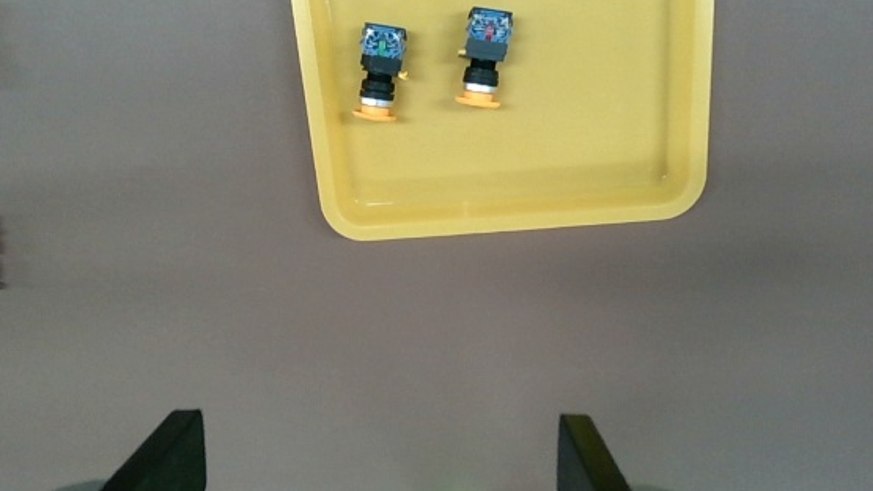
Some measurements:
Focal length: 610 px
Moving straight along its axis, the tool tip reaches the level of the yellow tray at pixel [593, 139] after 38.3 centimeters.
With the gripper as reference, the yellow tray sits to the right.
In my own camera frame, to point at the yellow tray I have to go up.
